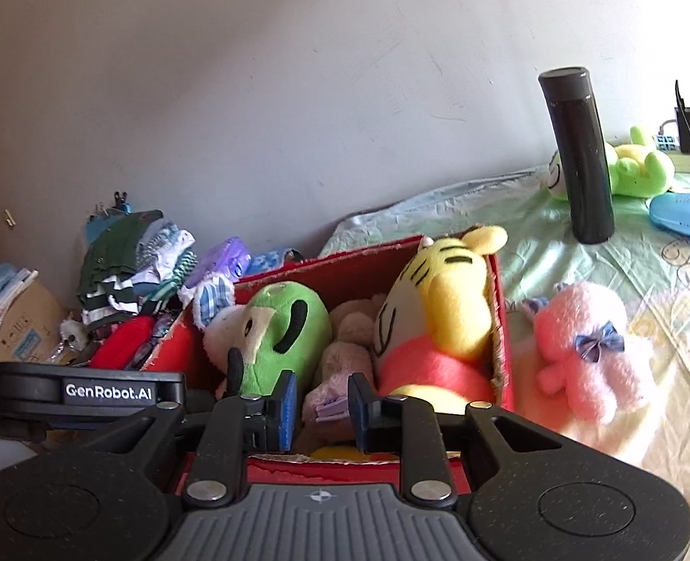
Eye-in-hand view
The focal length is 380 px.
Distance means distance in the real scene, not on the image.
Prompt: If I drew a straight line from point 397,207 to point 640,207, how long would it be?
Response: 42.1 cm

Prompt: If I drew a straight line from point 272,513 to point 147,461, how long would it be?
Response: 2.8 cm

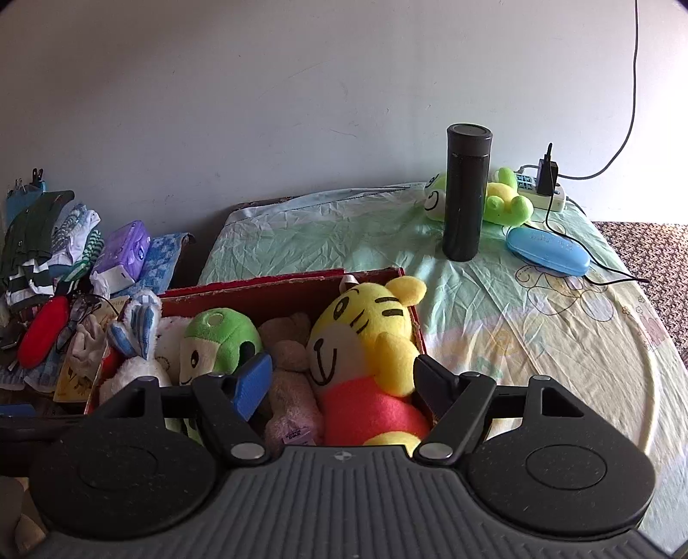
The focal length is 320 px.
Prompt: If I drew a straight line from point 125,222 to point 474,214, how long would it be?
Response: 83.3 cm

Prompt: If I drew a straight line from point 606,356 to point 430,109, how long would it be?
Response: 54.9 cm

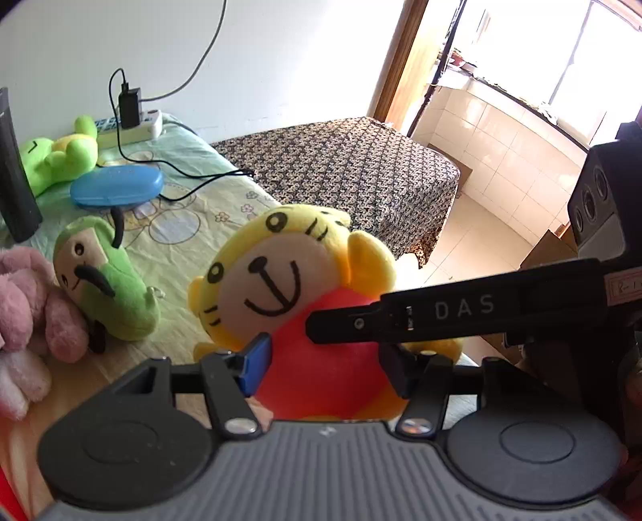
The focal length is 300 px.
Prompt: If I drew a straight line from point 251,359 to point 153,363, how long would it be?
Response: 3.8 cm

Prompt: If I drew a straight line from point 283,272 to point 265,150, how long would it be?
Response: 67.9 cm

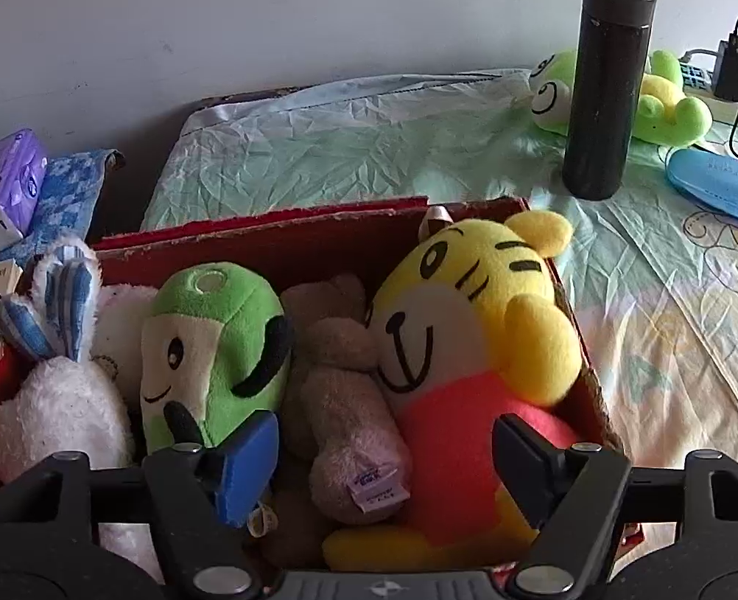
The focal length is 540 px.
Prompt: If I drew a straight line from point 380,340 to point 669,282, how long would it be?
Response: 29.2 cm

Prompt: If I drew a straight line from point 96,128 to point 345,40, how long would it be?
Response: 37.7 cm

